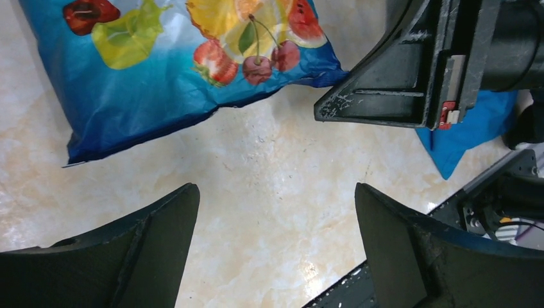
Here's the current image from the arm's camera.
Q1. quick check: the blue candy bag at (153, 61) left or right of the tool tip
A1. left

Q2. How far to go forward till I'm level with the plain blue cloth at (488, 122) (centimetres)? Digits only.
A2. 18.5

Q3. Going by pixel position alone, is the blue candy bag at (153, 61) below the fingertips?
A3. no

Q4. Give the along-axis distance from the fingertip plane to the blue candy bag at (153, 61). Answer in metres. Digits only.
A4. 0.063

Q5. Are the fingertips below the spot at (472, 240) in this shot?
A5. no

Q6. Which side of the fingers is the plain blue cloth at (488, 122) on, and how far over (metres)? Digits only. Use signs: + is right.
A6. +0.279

